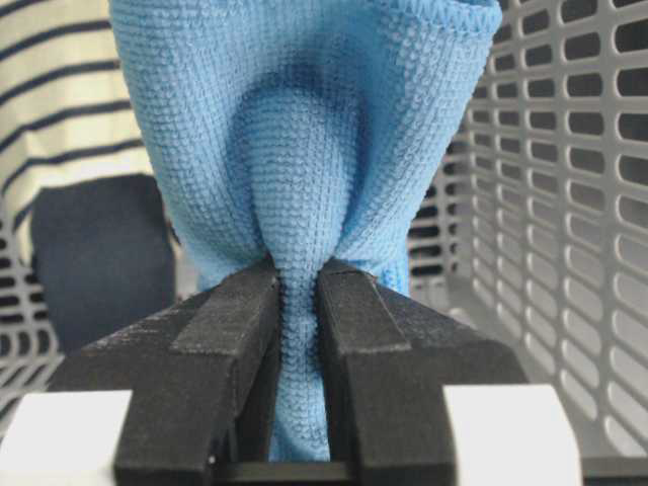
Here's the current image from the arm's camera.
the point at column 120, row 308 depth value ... 0.397 m
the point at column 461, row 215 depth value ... 0.476 m
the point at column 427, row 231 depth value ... 0.493 m
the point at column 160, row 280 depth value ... 0.399 m
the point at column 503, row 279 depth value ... 0.411 m
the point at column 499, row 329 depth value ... 0.430 m
